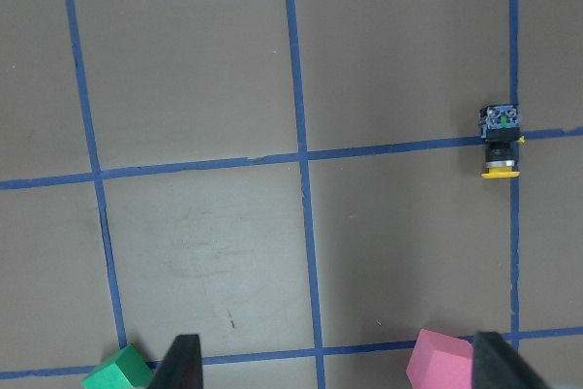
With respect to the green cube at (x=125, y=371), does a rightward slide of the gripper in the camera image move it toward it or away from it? away from it
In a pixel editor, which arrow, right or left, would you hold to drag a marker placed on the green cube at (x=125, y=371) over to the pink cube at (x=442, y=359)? right
